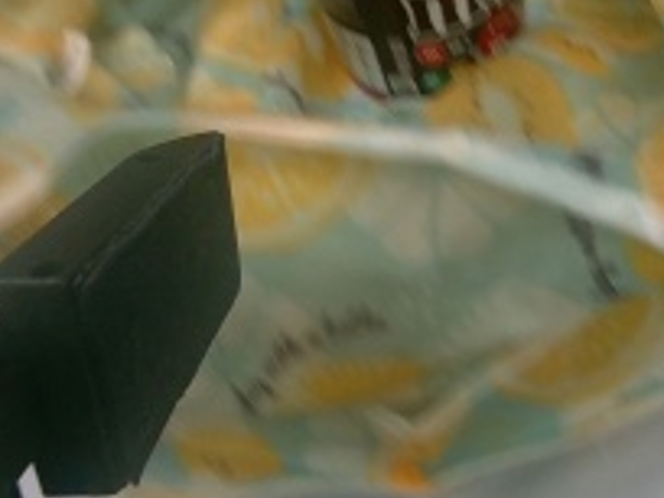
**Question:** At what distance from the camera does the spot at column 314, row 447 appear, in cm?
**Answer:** 17.5 cm.

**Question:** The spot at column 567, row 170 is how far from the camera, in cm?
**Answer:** 13.4 cm.

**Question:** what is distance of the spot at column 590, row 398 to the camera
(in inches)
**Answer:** 6.8 in.

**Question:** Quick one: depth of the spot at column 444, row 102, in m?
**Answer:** 0.183 m.

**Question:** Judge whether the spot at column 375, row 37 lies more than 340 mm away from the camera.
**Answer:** No.

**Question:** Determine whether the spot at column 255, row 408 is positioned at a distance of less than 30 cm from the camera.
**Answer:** Yes.

